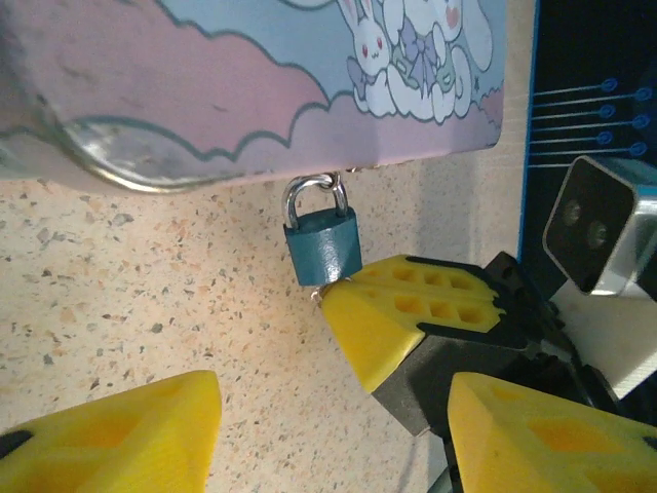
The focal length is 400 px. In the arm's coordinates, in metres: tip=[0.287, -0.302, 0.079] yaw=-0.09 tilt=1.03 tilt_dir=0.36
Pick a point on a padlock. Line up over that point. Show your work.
Padlock: pixel (322, 236)
Spot straight below the gripper: (165, 339)
Offset right in the picture ≈ 0.031 m
Offset up in the picture ≈ 0.033 m
Picture right, in the arm's axes = (cos(yaw), sin(yaw)) = (cos(-0.09), sin(-0.09)) = (0.996, -0.090)
Picture up, in the arm's axes = (-sin(yaw), cos(yaw)) = (0.090, 0.996)
Move = offset right · picture right + offset up · picture up = 0.031 · (0.996, -0.090) + 0.033 · (0.090, 0.996) = (0.034, 0.030) m
New position = tip + move = (0.287, -0.302) + (0.034, 0.030) = (0.321, -0.272) m
Distance to move = √(0.034² + 0.030²) = 0.045 m
Lined up before the move (within 0.02 m)? 0.045 ≥ 0.02, so no
